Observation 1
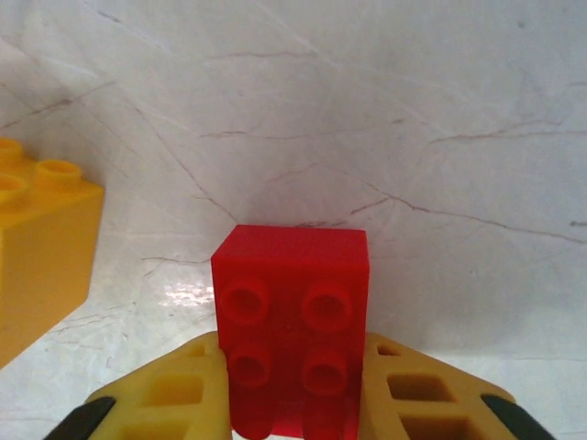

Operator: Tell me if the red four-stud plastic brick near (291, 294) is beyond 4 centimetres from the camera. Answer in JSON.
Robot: {"result": true}
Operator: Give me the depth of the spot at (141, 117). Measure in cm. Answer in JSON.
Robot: {"result_cm": 8.7}
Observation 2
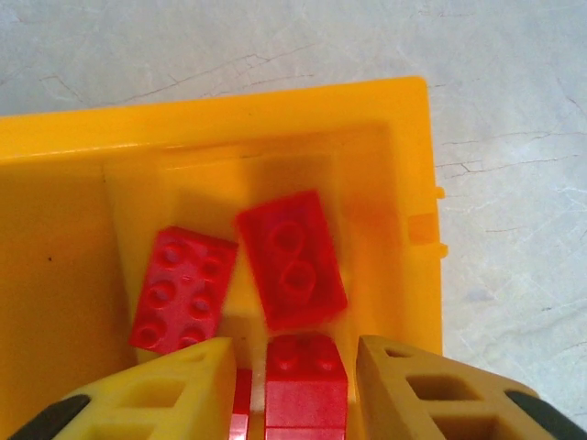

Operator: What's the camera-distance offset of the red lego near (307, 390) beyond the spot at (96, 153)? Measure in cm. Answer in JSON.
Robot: {"result_cm": 4.6}
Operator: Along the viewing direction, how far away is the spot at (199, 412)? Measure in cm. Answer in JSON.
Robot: {"result_cm": 6.0}
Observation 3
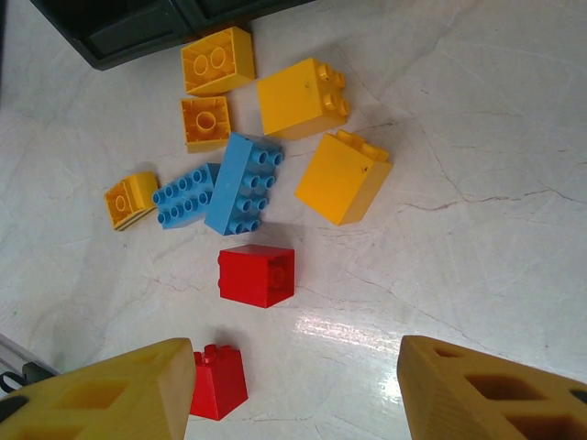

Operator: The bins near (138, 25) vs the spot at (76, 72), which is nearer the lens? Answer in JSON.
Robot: {"result": "bins near (138, 25)"}
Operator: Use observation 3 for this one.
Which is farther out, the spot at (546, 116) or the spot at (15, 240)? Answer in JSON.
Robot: {"result": "spot at (15, 240)"}
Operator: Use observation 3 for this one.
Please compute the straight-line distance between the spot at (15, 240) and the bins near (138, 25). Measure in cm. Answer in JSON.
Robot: {"result_cm": 38.7}
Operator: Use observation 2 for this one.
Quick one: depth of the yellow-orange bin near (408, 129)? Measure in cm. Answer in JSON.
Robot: {"result_cm": 8.1}
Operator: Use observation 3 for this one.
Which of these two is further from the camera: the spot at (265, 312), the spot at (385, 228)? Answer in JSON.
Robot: {"result": "spot at (265, 312)"}
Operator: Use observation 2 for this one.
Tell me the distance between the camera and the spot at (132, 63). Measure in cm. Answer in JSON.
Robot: {"result_cm": 15.0}
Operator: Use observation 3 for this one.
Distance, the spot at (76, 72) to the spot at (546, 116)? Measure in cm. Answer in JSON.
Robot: {"result_cm": 40.6}
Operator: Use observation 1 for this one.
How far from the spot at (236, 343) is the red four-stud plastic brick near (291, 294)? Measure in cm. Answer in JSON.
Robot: {"result_cm": 1.8}
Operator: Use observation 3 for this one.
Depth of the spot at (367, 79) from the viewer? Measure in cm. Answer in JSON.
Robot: {"result_cm": 20.4}
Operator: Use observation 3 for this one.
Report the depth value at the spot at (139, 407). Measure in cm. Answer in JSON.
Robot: {"result_cm": 6.2}
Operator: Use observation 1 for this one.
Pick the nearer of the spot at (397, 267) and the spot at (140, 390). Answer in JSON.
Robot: {"result": "spot at (140, 390)"}
